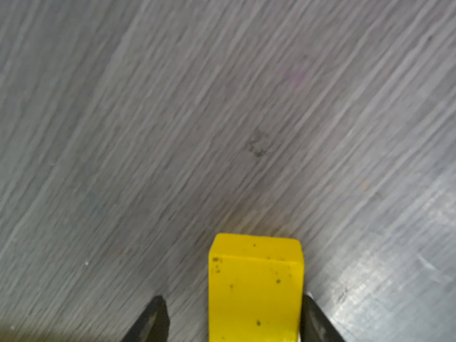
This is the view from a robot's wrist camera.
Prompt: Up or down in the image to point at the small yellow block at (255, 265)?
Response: up

